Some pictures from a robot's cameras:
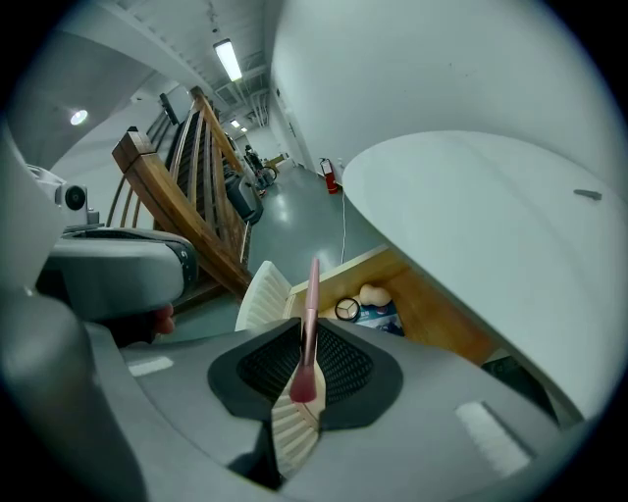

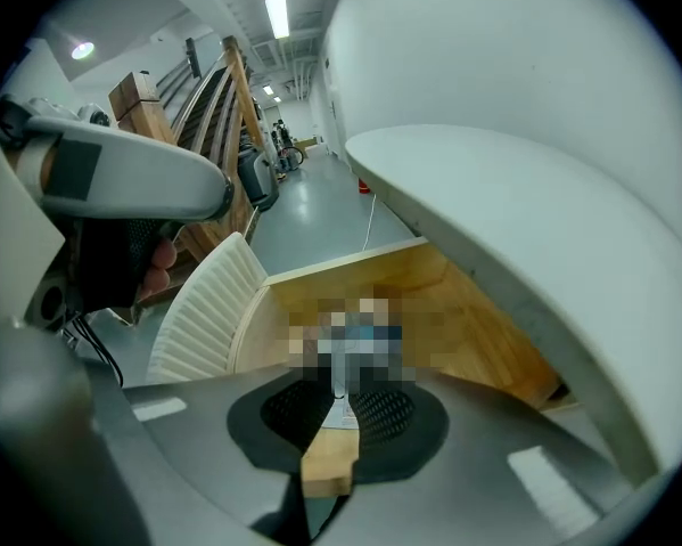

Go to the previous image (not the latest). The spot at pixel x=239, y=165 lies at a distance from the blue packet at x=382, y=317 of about 2862 millimetres.
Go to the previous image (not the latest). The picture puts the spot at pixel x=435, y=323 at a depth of 203 millimetres.
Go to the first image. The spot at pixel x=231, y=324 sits 1052 millimetres from the camera.
